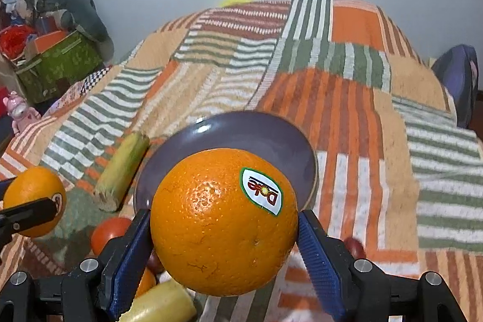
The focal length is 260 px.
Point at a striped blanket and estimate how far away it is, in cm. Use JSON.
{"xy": [409, 184], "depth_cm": 20.1}
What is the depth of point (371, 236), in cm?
19.1
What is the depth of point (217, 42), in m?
0.49
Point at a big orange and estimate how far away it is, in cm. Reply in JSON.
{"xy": [225, 216], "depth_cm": 9.2}
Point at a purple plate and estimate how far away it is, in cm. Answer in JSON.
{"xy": [269, 136], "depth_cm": 29.0}
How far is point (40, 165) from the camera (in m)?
0.35
